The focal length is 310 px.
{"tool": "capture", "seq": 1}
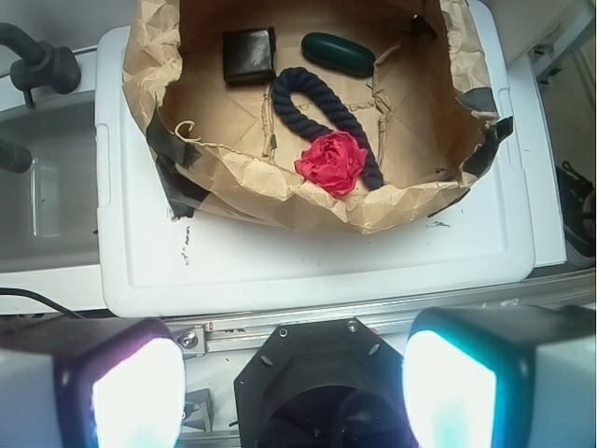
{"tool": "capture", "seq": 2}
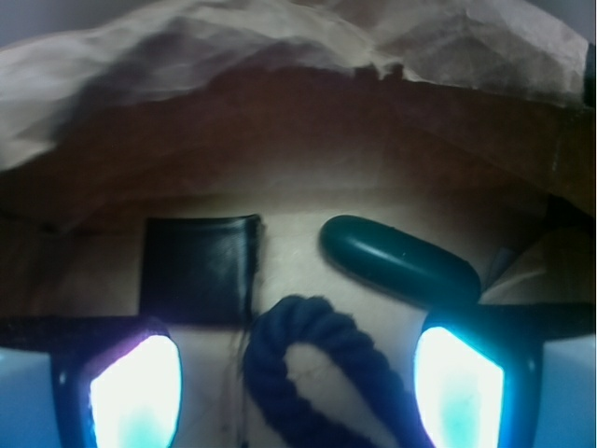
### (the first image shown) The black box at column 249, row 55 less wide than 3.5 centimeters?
no

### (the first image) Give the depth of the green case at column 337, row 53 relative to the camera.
It's 27.4 centimeters away.

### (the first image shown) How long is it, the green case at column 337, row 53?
I'd put the green case at column 337, row 53 at 7.0 centimeters.

